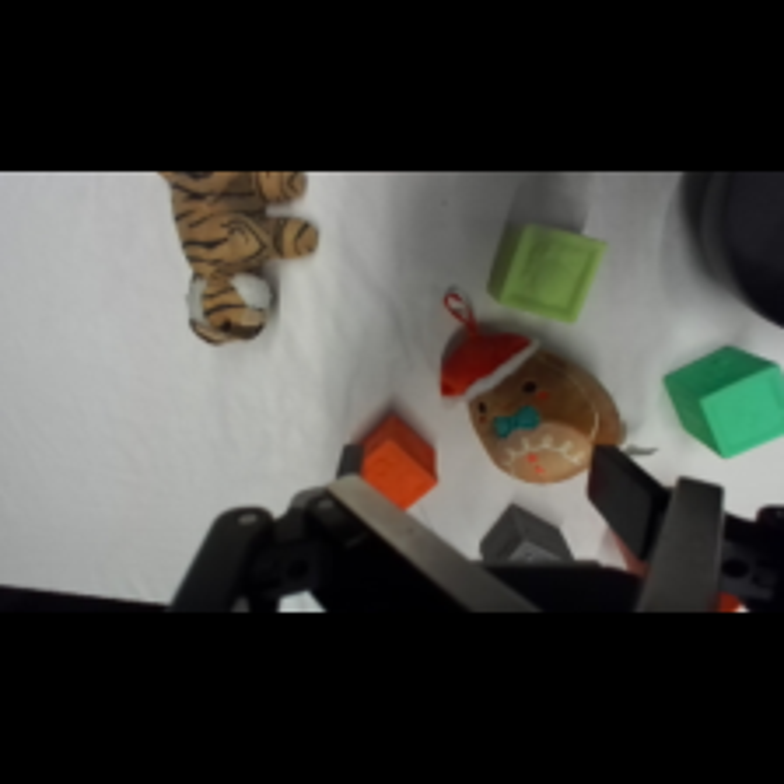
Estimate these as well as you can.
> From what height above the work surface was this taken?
13.7 inches
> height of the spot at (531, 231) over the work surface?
2.0 inches
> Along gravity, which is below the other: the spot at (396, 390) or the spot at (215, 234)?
the spot at (396, 390)
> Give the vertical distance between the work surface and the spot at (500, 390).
2.4 inches
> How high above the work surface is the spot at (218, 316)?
2.2 inches
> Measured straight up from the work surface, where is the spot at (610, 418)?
2.9 inches
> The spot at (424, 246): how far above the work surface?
0.0 inches
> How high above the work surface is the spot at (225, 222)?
2.6 inches
